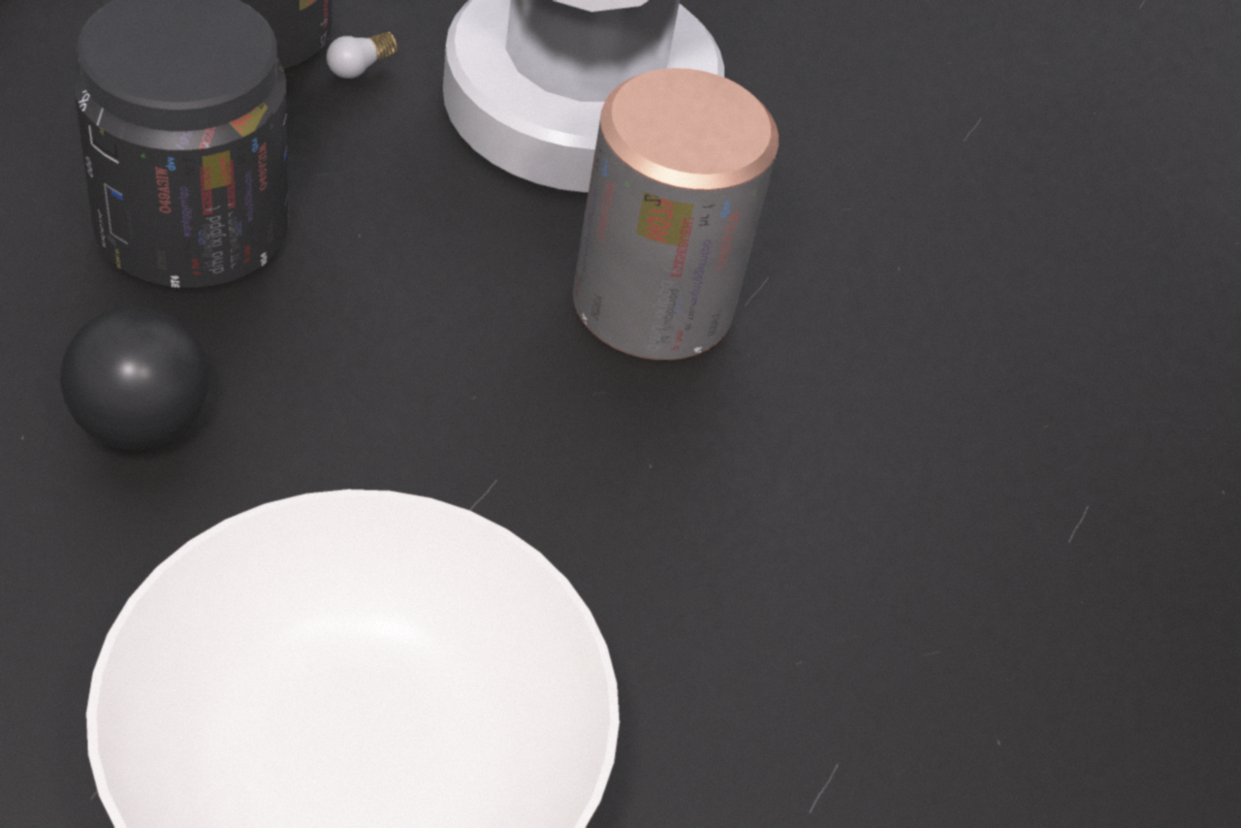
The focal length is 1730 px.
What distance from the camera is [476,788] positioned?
0.617 metres

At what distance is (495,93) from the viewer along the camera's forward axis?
0.817 metres

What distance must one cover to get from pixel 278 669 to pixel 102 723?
80 millimetres

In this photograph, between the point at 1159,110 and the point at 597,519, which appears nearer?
the point at 597,519

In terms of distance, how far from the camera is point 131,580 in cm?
65.9

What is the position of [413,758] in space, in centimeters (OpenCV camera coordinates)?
(-7.4, 12.4, 62.2)

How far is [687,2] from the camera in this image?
3.089 ft

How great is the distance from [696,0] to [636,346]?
27.2 cm

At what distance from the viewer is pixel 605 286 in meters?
0.743

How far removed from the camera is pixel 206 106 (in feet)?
2.243

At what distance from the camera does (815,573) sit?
704 millimetres

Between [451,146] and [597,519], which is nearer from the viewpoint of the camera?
[597,519]

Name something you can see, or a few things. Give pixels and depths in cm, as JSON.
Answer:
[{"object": "bulb", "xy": [359, 53], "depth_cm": 85.0}]

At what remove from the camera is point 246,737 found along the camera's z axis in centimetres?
61.8

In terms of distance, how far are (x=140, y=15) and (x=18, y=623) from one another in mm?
253

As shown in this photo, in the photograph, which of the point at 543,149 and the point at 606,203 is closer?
the point at 606,203

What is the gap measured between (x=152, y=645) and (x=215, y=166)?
0.206 meters

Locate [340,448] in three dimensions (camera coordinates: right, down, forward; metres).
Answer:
(-0.115, 0.014, 0.713)
